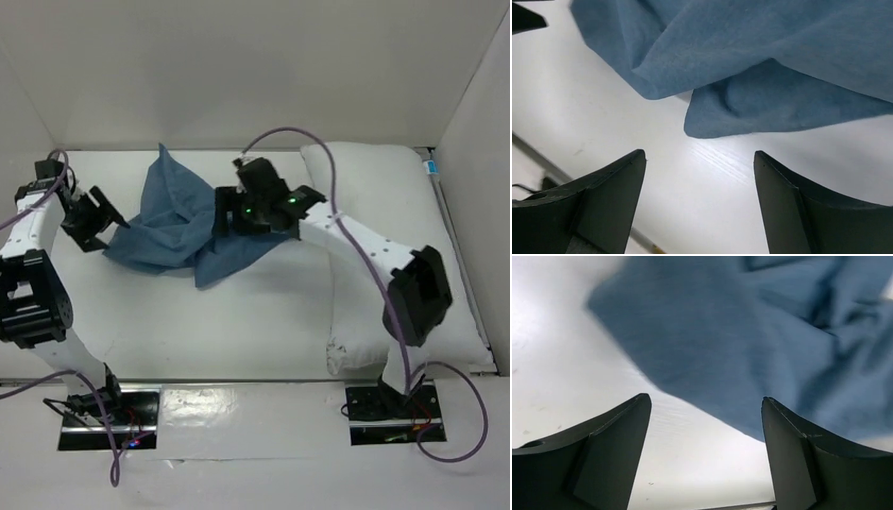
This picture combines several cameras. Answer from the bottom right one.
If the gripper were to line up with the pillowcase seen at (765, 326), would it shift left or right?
For the pillowcase seen at (765, 326), it's right.

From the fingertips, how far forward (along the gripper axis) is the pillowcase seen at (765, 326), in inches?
4.6 inches forward.

